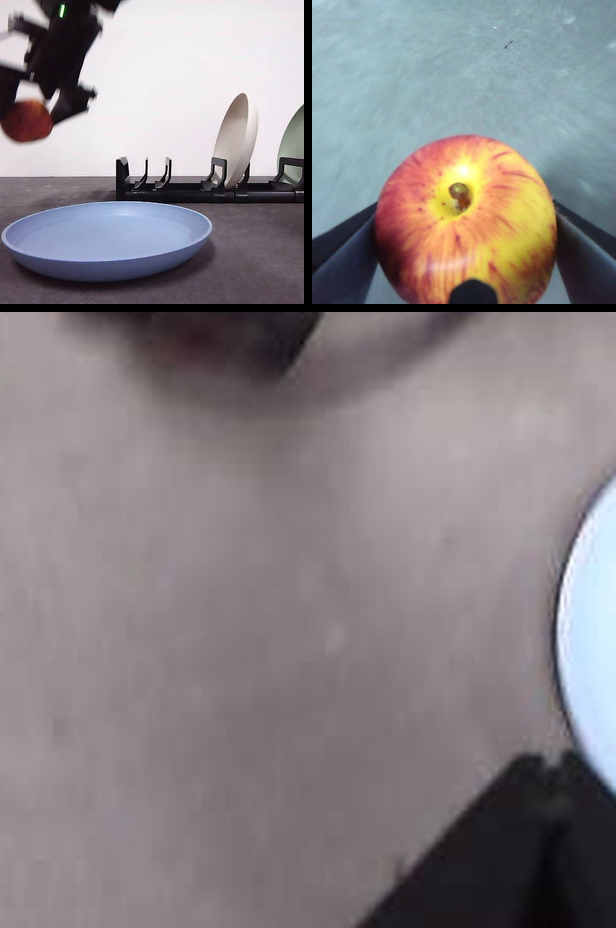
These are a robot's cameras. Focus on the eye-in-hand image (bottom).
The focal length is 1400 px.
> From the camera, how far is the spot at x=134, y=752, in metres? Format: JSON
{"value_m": 0.478}
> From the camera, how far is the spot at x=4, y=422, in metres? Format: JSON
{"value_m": 0.553}
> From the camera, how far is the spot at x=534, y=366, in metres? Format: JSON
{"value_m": 0.535}
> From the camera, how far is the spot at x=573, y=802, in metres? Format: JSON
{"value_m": 0.116}
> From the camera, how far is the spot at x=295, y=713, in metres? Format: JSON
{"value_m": 0.477}
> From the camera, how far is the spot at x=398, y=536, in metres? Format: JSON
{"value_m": 0.506}
